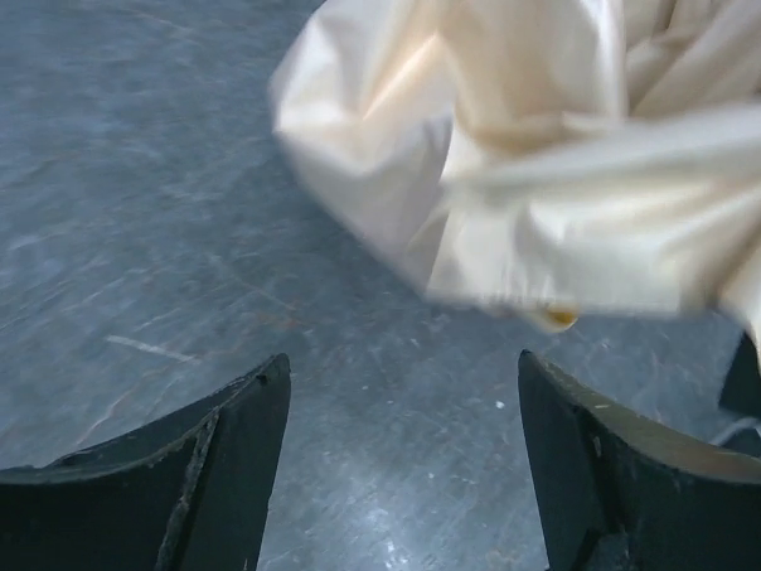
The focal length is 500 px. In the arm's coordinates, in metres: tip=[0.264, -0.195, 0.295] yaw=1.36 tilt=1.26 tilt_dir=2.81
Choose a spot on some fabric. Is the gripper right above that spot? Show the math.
Fabric: at (595, 182)
Going straight down, the gripper lands at: (280, 449)
Error right in the picture ≈ 0.057 m
Error up in the picture ≈ 0.062 m
Picture right, in the arm's axes = (cos(yaw), sin(yaw)) = (cos(1.36), sin(1.36)) = (0.209, 0.978)
Picture up, in the arm's axes = (-sin(yaw), cos(yaw)) = (-0.978, 0.209)
Move = error right × picture right + error up × picture up = 0.057 × (0.209, 0.978) + 0.062 × (-0.978, 0.209) = (-0.049, 0.069) m
Goal = tip + move = (0.264, -0.195) + (-0.049, 0.069) = (0.215, -0.126) m
Length of the move = √((-0.049)² + 0.069²) = 0.085 m
Lined up (within 0.02 m)? 0.085 ≥ 0.02, so no
